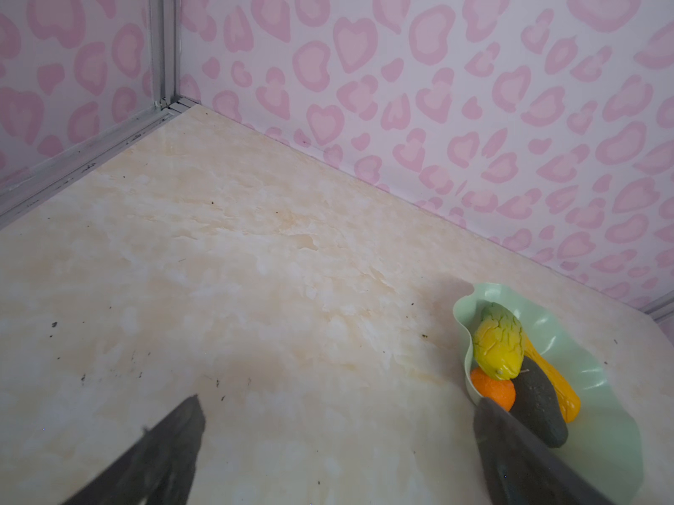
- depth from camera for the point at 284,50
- The point at 284,50 sits about 19.0 inches away.
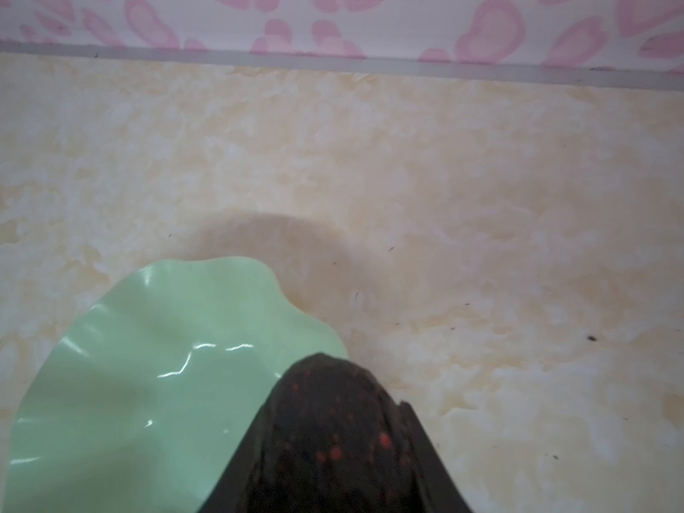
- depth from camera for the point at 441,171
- The point at 441,171 sits about 10.2 inches away.
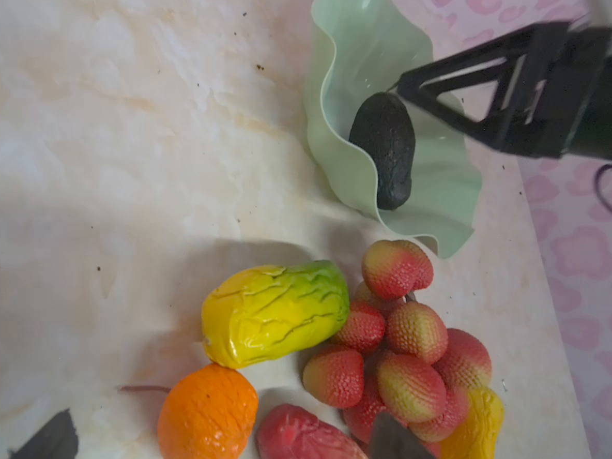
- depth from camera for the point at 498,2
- The point at 498,2 sits about 28.2 inches away.
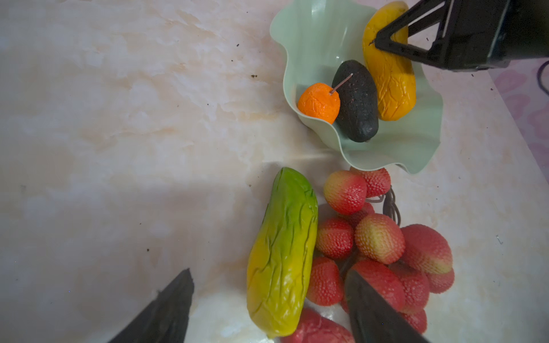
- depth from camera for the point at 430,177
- The point at 430,177 sits about 11.6 inches away.
